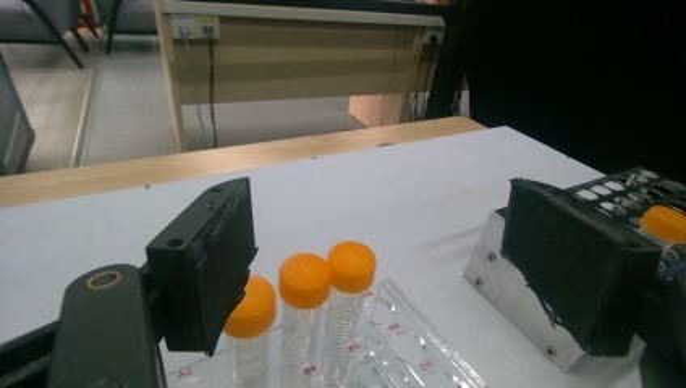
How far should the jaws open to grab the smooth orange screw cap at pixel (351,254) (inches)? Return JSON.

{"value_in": 0.7}

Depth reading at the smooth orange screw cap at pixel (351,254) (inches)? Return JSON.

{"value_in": 5.8}

